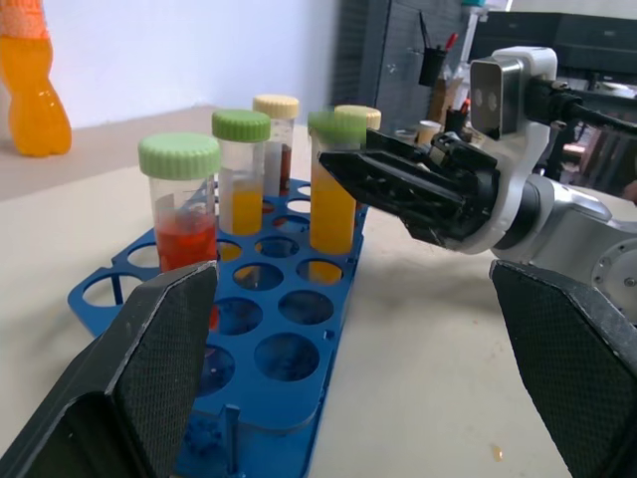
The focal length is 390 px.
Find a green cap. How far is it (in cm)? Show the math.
Pixel: (177, 156)
Endpoints: (138, 156), (219, 156)
Size in the image = 219 − 138 = 81 px
True size ≈ 3.3 cm
Depth = focal length × true size ÷ size in the image = 390 × 3.3 ÷ 81 = 15.9 cm
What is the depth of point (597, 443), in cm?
6.4
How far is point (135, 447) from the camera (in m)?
0.061
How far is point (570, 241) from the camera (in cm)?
24.0
